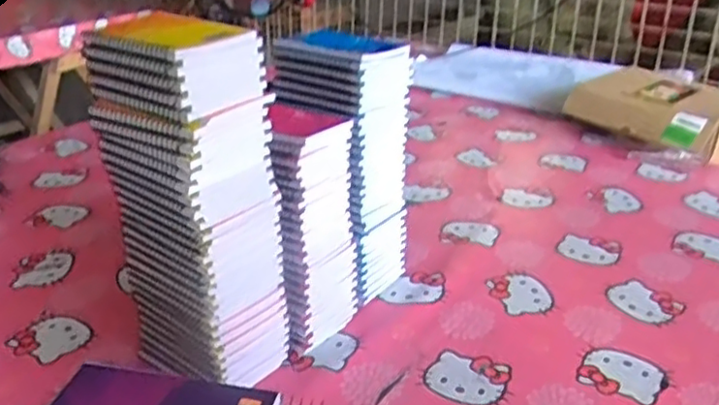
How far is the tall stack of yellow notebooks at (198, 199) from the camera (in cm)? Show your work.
Endpoints: (174, 14), (217, 382)
Physical size ≈ 34.6 cm
Size in the image = √((217 − 174)² + (382 − 14)²) = 371 px
Focal length ≈ 680 px
Distance = focal length × physical size / size in the image = 680 × 34.6 / 371 = 63.4 cm
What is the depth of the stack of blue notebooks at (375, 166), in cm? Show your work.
Endpoints: (361, 35), (361, 305)
Physical size ≈ 31.3 cm
Size in the image = 305 − 35 = 270 px
Distance = focal length × physical size / size in the image = 680 × 31.3 / 270 = 78.8 cm
